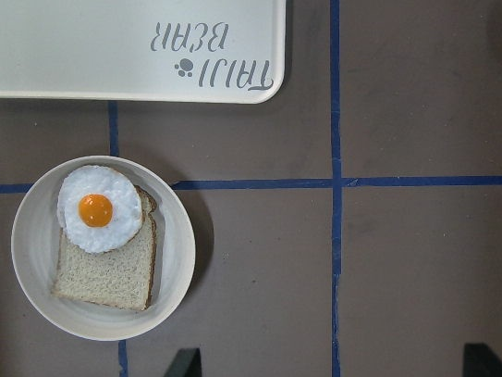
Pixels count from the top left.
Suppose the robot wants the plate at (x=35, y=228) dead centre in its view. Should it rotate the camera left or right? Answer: left
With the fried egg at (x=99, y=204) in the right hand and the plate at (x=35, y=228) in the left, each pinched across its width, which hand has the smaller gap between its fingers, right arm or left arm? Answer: right arm
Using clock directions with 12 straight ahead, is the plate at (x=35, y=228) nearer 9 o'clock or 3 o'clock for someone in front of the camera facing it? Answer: 3 o'clock
